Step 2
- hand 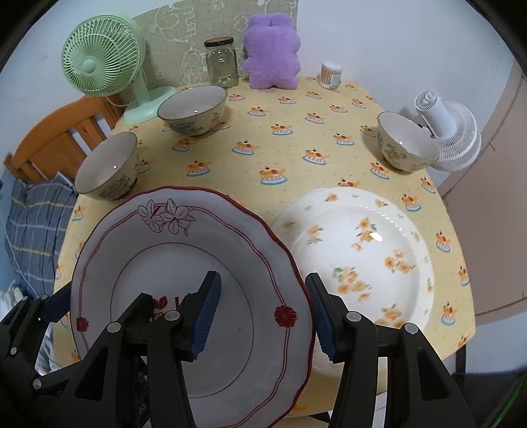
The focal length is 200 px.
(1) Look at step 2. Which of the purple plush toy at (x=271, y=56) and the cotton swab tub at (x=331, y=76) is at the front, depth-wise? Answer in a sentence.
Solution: It looks like the purple plush toy is nearer.
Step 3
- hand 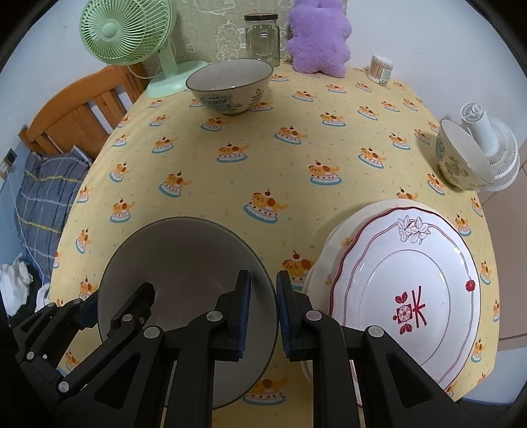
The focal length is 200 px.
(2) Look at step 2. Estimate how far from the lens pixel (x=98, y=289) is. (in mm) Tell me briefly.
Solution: Estimated at 111 millimetres.
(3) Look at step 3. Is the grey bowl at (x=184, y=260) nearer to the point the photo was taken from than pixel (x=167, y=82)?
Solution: yes
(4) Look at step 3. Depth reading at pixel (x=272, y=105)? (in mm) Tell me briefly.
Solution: Looks like 283 millimetres.
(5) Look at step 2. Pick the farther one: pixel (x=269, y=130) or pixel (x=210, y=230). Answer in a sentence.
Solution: I think pixel (x=269, y=130).
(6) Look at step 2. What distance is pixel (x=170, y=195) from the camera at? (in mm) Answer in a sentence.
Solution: The camera is 118 millimetres from pixel (x=170, y=195).
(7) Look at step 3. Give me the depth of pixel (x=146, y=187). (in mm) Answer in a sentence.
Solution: The camera is 229 millimetres from pixel (x=146, y=187).
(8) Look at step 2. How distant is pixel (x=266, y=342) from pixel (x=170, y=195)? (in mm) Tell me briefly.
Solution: About 105 millimetres, straight-line.
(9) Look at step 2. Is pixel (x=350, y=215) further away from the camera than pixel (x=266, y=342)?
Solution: yes
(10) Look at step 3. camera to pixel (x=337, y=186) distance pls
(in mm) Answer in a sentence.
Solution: Its depth is about 214 millimetres.
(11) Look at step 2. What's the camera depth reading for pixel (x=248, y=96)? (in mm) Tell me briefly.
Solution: Depth: 398 millimetres.
